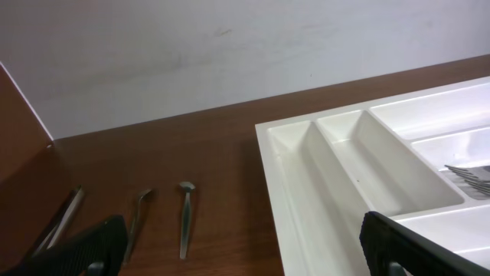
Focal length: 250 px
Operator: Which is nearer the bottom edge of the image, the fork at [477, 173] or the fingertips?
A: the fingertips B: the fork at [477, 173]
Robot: A
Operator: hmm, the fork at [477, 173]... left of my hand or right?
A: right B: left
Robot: A
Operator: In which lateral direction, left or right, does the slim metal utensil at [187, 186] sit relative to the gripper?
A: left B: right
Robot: A
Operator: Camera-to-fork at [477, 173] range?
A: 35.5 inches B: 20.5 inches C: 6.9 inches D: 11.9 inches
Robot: D
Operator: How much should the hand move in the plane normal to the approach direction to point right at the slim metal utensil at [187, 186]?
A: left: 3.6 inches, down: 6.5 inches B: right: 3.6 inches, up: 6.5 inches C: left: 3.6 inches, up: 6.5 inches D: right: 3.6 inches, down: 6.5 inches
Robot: A
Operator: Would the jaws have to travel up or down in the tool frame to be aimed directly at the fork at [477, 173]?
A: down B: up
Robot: A
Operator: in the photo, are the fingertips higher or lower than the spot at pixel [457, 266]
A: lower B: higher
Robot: B
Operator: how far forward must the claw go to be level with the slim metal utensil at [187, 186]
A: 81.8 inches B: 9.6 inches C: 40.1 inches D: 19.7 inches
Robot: B
